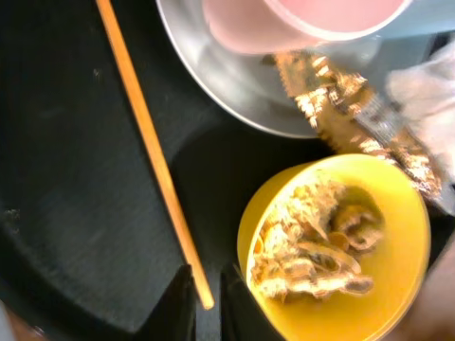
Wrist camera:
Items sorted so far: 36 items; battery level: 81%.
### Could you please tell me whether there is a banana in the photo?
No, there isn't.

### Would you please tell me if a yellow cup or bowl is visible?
Yes, it is.

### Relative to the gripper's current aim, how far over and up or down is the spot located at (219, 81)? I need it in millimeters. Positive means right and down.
6, -41

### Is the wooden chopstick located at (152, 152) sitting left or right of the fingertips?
left

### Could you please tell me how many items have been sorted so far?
36 items.

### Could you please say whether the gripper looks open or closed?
It looks nearly closed.

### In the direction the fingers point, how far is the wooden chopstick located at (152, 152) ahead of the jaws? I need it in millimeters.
98

